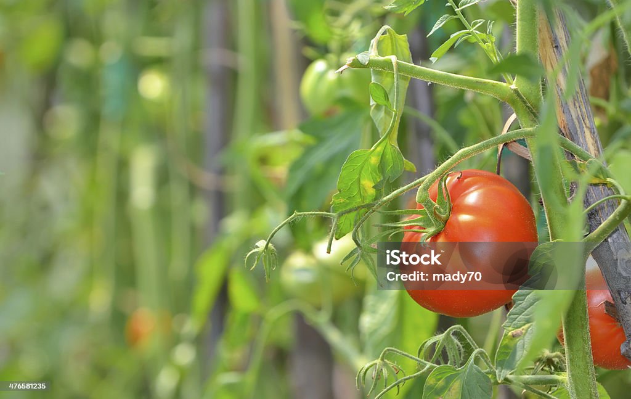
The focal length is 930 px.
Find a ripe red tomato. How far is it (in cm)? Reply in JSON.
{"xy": [477, 224], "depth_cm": 47.0}
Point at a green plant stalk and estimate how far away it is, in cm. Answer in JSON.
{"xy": [467, 155], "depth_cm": 45.7}
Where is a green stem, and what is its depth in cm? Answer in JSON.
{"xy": [440, 77], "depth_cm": 46.0}
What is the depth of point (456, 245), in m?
0.47
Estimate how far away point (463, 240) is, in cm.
47.2
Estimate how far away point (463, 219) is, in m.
0.47
